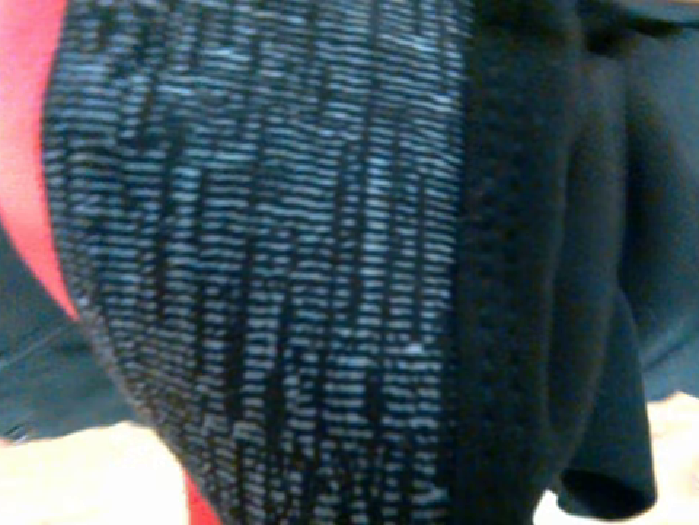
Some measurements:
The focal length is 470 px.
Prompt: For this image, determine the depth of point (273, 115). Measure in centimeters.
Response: Estimated at 7.3 centimeters.

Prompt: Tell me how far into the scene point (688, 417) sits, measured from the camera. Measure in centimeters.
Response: Approximately 27.6 centimeters.

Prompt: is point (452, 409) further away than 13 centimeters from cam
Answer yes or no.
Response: No

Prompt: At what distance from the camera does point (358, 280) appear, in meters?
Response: Approximately 0.071 meters.

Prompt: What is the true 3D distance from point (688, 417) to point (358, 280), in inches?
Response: Estimated: 12.1 inches.

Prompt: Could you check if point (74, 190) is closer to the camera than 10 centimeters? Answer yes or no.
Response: Yes

